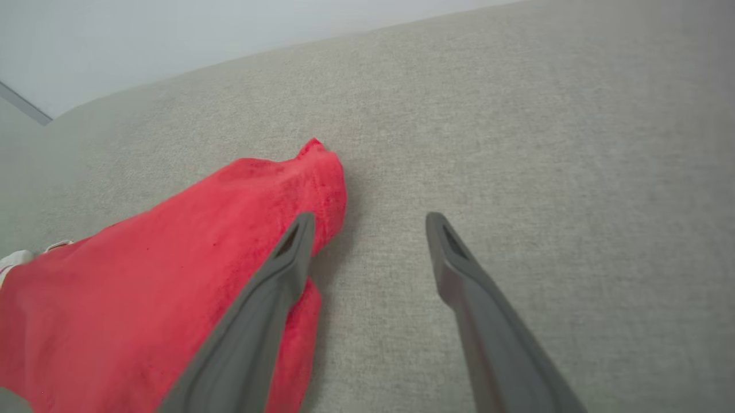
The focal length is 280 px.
- depth of point (x=615, y=156): 17 cm
- depth order point (x=577, y=76) vs point (x=627, y=281) - farther: point (x=577, y=76)
- point (x=171, y=44) observed depth: 56 cm
- point (x=97, y=194) observed depth: 28 cm
- point (x=461, y=162) range from camera: 19 cm
- estimated depth of point (x=259, y=27): 52 cm
